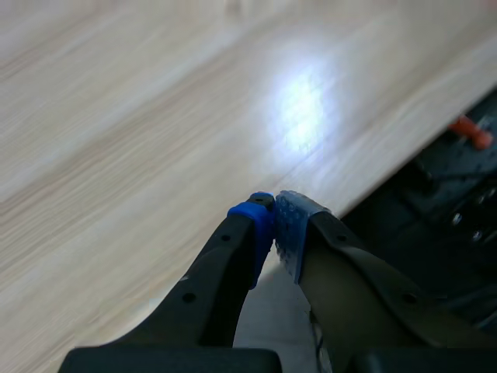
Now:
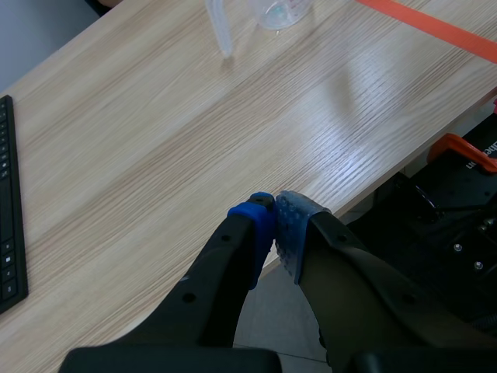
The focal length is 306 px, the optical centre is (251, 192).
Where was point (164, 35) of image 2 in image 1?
out of view
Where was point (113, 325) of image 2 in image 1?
[116, 317]
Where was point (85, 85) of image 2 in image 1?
[39, 20]
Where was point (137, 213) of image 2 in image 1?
[135, 176]
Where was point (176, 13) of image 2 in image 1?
out of view
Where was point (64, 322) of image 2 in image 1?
[40, 318]
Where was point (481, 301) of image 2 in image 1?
[480, 270]
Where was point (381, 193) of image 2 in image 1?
hidden
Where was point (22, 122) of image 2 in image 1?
out of view
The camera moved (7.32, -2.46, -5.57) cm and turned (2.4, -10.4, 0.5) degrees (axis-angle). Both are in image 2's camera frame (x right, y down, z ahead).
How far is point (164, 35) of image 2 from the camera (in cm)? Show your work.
Same point in image 1: out of view, so can't triangulate
Depth ≈ 47.7 cm
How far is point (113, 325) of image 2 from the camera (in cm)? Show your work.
Same point in image 1: (116, 317)
Lens distortion: small
With the camera's turn undone = (116, 317) rotated by (-2.4, 10.4, -0.5) degrees = (177, 325)
Disparity in x = 177 - 113 = 64 px
Pixels from centre = 177 - 251 = -74 px
Depth = (focal length * move right - pixels from centre * move ahead) / disparity = (306 * 7.32 - (-74) * (-5.57)) / 64 = (2239.92 - 412.18) / 64 = 1827.74 / 64 = 28.6 cm
